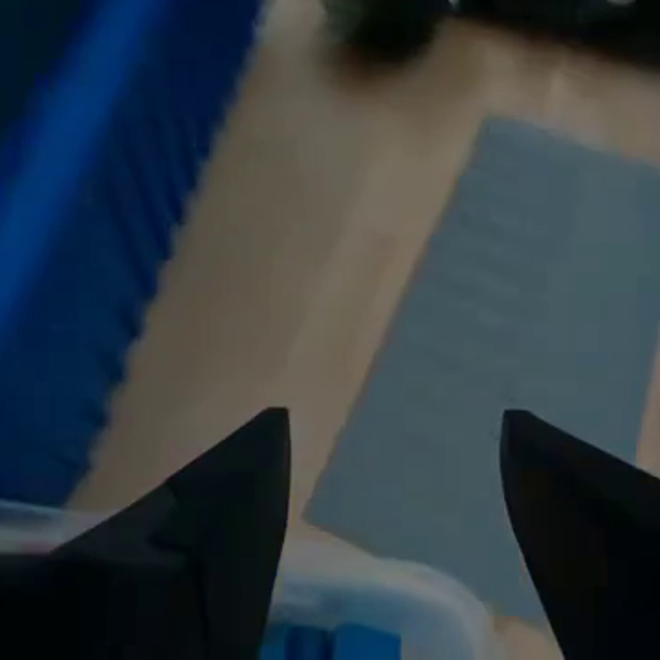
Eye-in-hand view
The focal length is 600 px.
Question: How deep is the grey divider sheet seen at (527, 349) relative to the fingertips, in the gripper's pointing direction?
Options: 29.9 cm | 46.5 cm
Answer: 29.9 cm

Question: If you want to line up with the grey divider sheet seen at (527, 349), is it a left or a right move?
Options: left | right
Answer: right

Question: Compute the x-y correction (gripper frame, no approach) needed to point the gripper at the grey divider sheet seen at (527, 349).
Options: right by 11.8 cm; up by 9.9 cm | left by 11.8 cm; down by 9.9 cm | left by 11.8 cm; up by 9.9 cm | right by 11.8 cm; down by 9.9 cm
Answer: right by 11.8 cm; down by 9.9 cm

